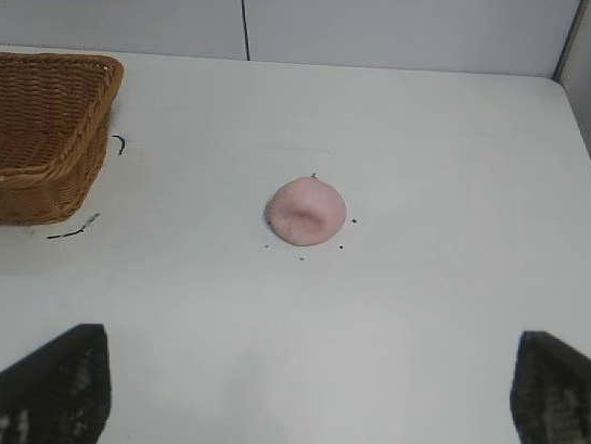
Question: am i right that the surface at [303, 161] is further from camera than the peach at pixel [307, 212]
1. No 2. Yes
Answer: 2

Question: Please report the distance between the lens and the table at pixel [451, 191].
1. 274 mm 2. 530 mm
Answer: 2

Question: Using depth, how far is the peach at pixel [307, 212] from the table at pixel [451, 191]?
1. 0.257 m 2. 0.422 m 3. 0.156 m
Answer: 3

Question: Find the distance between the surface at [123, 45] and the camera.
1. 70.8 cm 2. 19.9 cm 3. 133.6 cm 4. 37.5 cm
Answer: 1

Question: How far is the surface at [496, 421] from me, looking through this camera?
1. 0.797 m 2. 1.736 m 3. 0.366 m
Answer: 3

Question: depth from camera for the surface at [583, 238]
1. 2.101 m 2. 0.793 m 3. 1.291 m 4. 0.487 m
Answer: 4

